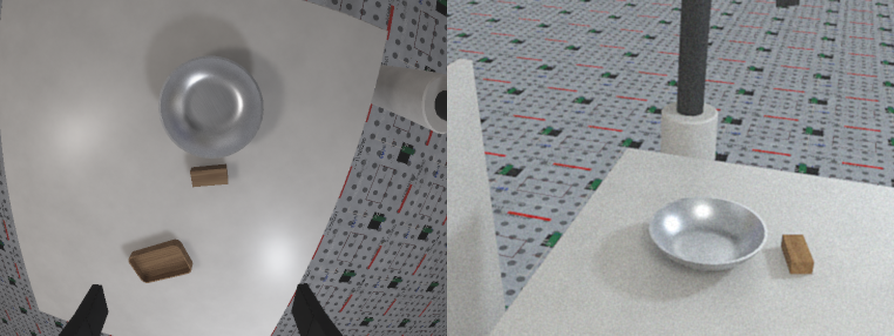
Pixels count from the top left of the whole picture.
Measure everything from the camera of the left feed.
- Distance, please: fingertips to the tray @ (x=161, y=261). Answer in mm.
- 363 millimeters.
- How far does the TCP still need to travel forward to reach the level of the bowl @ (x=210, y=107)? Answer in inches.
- 10.5 inches.
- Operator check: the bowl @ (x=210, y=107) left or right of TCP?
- Right.
